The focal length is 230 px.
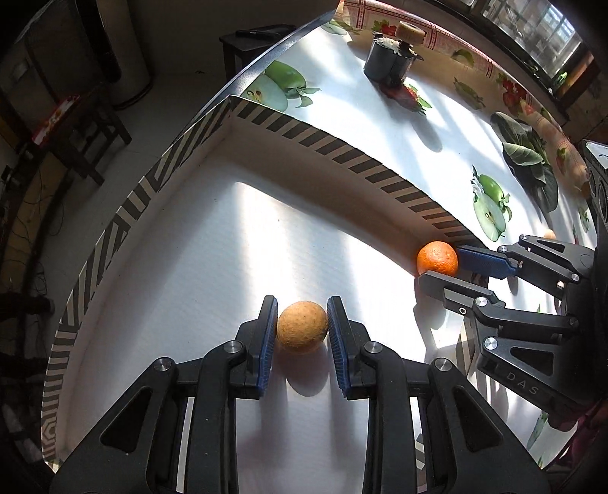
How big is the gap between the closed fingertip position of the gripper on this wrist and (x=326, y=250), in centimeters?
4.2

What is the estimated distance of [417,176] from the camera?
0.618ft

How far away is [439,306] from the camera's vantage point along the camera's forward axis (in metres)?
0.153

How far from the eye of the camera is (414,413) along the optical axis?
0.385ft

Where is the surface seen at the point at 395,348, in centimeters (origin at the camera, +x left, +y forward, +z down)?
(-6.4, 14.0, 6.8)

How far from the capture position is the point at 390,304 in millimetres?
147

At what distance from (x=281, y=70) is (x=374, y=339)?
0.253 meters

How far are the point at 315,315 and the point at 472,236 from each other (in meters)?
0.124

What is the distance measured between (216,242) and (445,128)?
28.4 cm

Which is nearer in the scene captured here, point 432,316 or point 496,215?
point 432,316

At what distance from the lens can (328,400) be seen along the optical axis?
0.124 meters

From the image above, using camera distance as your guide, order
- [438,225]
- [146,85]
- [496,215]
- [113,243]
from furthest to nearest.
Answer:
1. [146,85]
2. [496,215]
3. [438,225]
4. [113,243]

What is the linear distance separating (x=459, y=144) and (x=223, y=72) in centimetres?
164.5

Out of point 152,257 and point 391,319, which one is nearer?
point 152,257

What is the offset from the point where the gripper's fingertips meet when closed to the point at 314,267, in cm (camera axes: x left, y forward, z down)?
(-0.8, 1.5, -2.3)

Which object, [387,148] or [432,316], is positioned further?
[387,148]

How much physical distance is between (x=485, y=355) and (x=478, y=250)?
0.270ft

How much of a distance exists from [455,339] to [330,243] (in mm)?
131

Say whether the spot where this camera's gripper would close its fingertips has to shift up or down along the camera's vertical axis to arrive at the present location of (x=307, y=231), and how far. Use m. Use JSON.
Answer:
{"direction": "up", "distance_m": 0.045}

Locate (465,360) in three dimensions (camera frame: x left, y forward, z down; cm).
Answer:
(-13.8, 14.4, 9.4)

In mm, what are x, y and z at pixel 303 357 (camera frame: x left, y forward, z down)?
(-2, 129, 65)

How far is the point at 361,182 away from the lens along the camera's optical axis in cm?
15.0

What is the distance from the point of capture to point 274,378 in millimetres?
123

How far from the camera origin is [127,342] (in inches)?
4.29

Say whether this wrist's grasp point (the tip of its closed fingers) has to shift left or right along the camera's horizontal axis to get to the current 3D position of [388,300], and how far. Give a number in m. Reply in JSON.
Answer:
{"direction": "right", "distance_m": 0.059}

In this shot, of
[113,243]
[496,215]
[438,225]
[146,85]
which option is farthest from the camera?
[146,85]

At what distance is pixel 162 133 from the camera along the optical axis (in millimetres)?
1043
